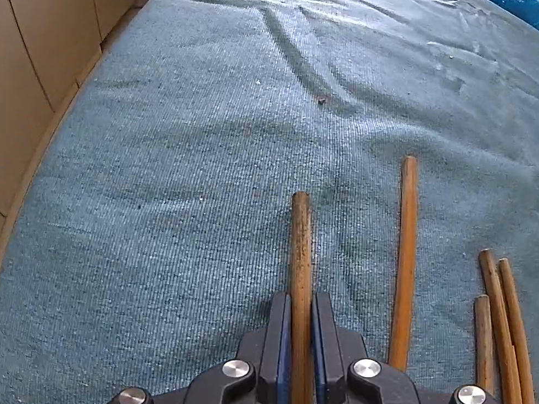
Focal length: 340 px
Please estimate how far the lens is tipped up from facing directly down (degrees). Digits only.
28
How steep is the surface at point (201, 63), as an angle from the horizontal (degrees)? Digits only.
0
